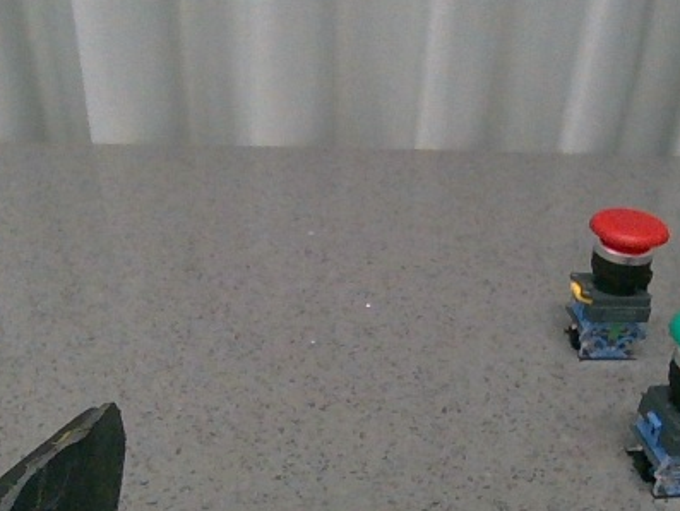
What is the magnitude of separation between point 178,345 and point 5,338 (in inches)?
3.94

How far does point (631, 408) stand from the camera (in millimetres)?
338

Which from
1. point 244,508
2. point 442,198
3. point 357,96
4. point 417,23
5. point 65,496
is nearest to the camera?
point 65,496

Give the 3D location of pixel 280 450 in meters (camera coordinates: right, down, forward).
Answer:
(-0.027, 0.089, 0.309)

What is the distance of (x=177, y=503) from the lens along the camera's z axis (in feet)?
0.916

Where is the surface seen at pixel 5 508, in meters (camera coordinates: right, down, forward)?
(-0.036, 0.027, 0.072)

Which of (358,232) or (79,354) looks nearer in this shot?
(79,354)

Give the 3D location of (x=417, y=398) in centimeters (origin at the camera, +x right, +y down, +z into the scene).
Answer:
(3.9, 7.2, 34.3)

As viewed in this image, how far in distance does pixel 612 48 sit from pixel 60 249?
0.506 metres

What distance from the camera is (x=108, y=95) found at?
65.6 cm

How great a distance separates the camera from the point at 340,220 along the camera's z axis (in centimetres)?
52.7

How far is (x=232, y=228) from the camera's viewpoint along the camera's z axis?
0.512 metres

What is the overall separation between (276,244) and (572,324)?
211mm

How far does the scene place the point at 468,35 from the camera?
63.0 cm

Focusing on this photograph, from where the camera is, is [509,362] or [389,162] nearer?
[509,362]

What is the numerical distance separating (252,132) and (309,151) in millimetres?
58

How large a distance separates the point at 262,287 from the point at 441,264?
122 mm

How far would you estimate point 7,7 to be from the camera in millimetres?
645

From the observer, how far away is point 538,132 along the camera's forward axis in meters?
0.677

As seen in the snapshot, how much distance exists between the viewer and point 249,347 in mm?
379

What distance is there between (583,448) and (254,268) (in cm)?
23.7

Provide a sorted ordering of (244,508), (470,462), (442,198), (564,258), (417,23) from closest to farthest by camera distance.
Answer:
(244,508)
(470,462)
(564,258)
(442,198)
(417,23)
